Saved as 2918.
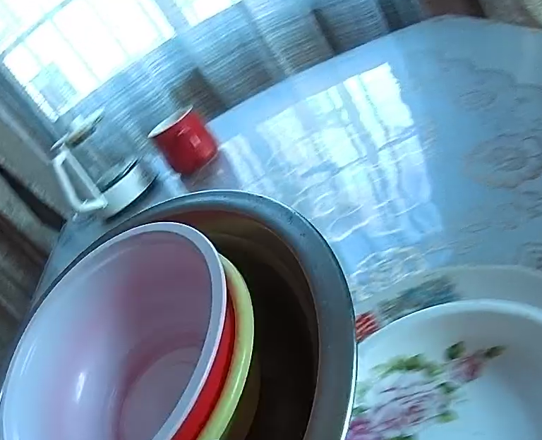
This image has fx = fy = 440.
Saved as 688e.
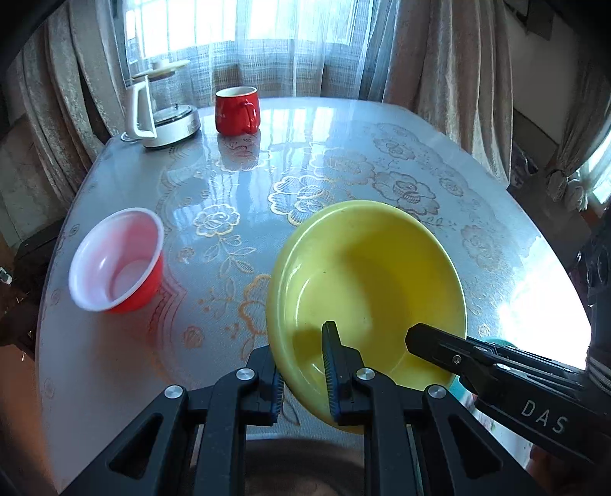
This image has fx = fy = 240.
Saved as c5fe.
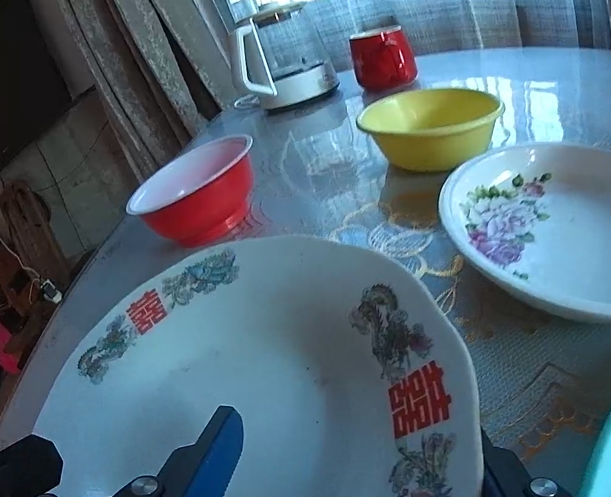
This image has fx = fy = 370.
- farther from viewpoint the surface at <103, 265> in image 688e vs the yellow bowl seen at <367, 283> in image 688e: surface at <103, 265> in image 688e
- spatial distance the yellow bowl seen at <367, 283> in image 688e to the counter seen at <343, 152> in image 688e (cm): 31.2
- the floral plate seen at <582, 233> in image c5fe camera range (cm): 15.7
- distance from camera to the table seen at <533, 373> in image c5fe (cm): 11.5
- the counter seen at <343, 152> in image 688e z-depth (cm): 38.9
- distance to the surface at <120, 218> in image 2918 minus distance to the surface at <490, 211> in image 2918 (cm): 39.0
